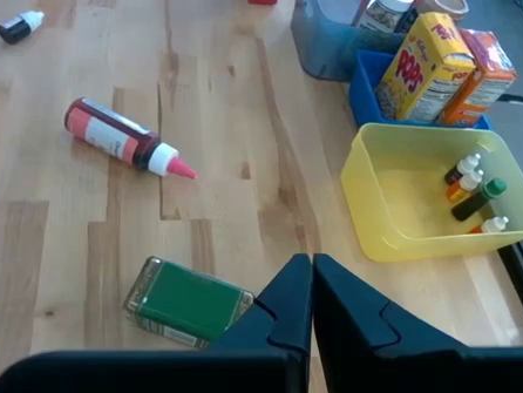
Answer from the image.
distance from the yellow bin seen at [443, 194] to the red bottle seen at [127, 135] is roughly 35 cm
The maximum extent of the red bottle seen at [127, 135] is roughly 12 cm.
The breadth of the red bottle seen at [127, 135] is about 3 cm.
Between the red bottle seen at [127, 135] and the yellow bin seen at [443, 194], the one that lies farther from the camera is the yellow bin.
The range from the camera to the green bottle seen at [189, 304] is 26 cm.
